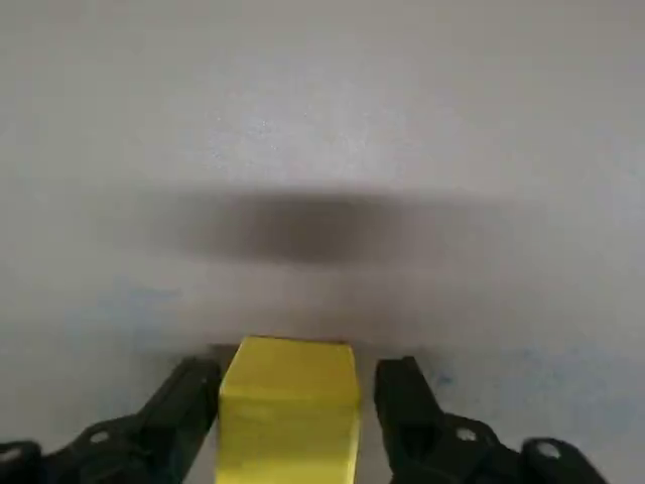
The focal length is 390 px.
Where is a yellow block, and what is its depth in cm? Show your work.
Location: (289, 393)
Edges: (220, 409), (358, 416)
Size in the image = sqrt((358 - 220)^2 + (416 - 409)^2) = 138 px
True size: about 4.6 cm
Depth = focal length * true size / size in the image = 390 * 4.6 / 138 = 13.0 cm
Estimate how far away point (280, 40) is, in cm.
15.8
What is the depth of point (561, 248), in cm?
17.3
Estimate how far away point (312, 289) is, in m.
0.174
